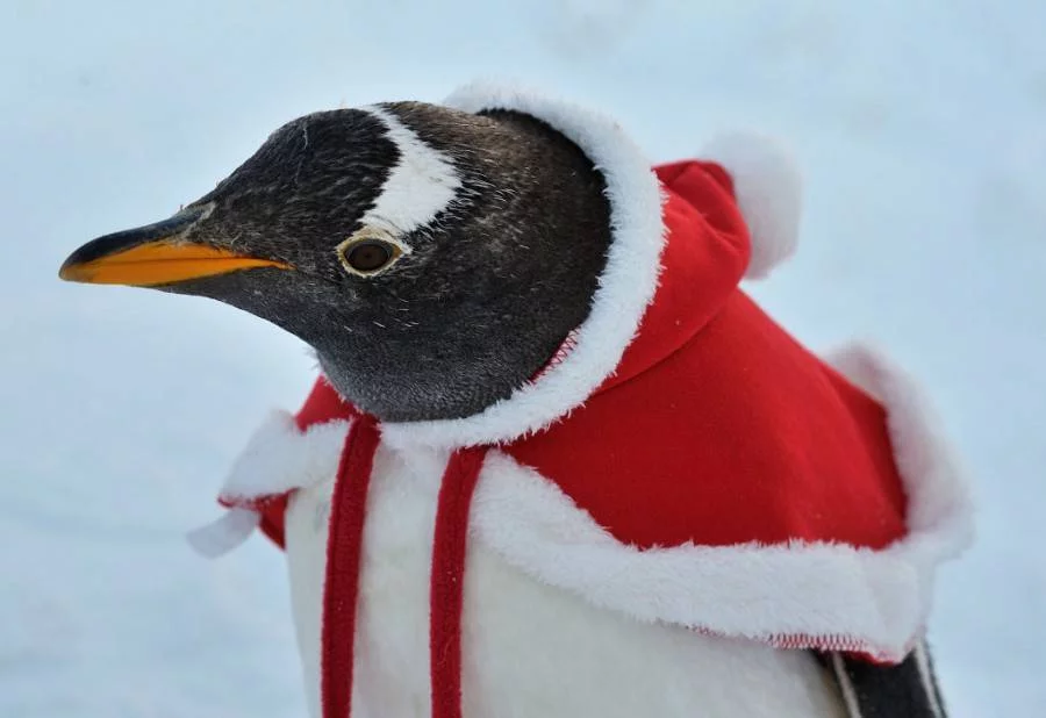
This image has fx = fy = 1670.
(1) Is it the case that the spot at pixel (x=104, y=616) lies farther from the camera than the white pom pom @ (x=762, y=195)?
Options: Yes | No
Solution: Yes
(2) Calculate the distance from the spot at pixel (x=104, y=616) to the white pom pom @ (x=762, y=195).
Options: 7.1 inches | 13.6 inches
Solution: 13.6 inches
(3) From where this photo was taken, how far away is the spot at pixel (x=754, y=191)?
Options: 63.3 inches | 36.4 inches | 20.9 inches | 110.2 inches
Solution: 20.9 inches
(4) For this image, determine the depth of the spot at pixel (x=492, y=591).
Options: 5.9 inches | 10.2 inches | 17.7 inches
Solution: 17.7 inches
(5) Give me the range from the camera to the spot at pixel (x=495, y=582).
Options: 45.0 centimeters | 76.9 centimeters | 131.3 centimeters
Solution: 45.0 centimeters
